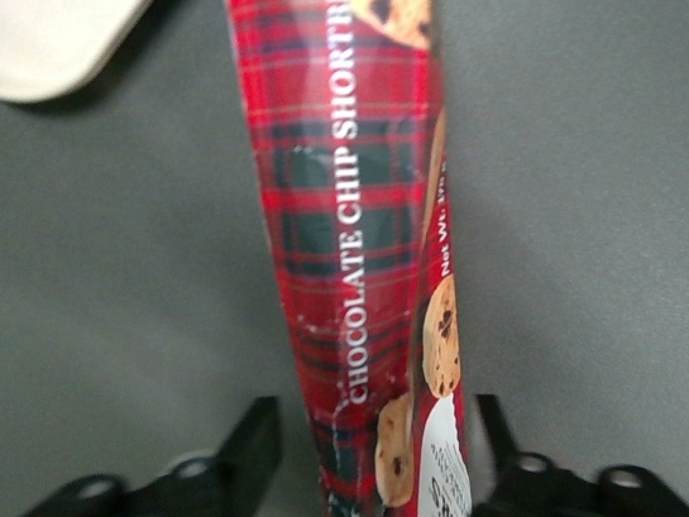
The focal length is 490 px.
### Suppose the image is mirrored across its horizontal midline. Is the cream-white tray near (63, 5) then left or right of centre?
left

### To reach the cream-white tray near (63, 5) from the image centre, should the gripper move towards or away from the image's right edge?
away from

